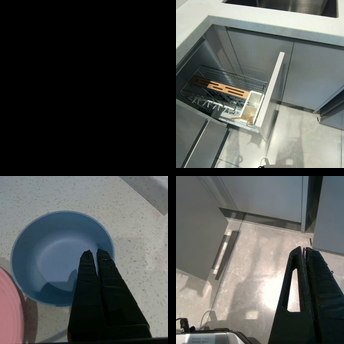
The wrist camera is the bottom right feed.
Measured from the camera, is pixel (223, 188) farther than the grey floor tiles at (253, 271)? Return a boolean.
False
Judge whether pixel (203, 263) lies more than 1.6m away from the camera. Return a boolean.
False
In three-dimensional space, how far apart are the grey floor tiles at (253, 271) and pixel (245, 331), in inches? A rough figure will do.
11in
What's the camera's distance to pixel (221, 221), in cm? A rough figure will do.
86cm
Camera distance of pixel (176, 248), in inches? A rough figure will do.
25in
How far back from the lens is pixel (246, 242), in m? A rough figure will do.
0.95m
